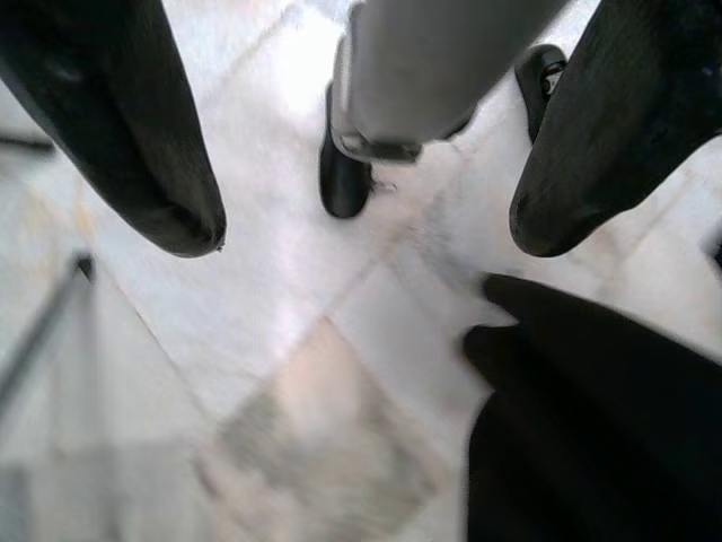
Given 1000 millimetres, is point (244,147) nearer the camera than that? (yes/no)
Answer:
Yes
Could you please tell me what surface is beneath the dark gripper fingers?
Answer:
A pale tiled floor is beneath the dark gripper fingers.
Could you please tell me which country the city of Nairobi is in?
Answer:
Kenya
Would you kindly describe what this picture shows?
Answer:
The picture shows a blurry downward view past black gripper fingers to a light marbled tile floor, with what look like a person's dark shoes and pale trousers near the top.
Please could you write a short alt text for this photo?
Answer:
Dark gripper fingers seen from a wrist camera above a pale, marbled tile floor, with a person's dark shoes in view.
